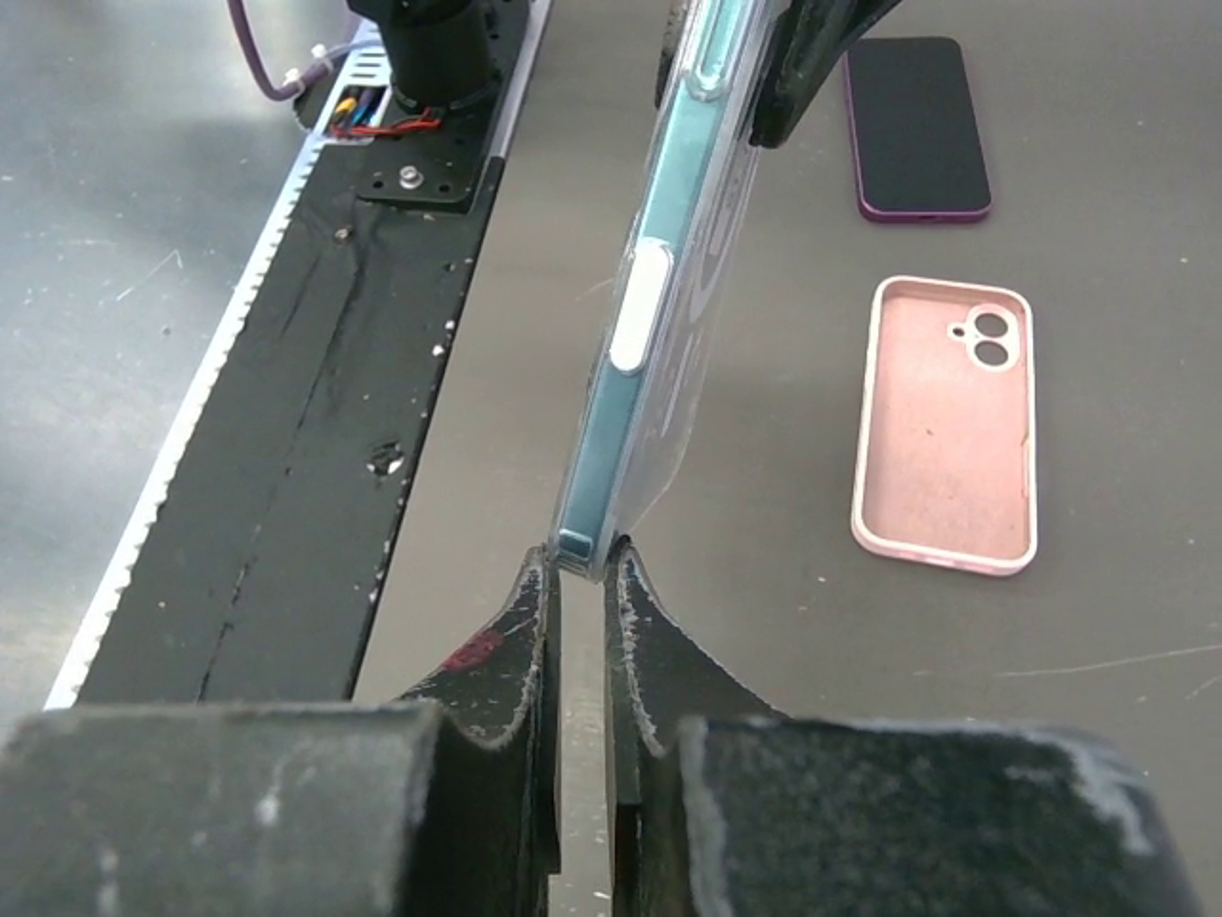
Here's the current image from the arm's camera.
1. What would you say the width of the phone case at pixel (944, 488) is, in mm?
80 mm.
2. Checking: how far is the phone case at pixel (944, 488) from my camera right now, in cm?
33.6 cm.
